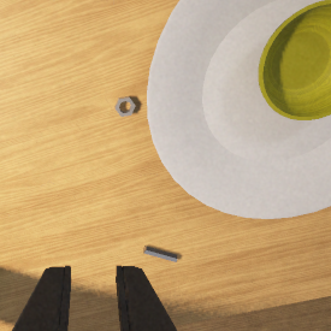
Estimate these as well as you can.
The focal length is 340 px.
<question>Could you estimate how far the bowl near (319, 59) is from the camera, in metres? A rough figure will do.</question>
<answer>0.33</answer>
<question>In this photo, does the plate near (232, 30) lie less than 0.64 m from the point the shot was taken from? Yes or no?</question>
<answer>yes</answer>
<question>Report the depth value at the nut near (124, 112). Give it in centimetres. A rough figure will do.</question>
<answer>31</answer>
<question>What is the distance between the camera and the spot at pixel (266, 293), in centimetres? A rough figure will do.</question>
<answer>43</answer>
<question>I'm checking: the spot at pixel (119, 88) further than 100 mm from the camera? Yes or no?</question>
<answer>yes</answer>
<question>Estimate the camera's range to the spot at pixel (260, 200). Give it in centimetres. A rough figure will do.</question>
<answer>36</answer>
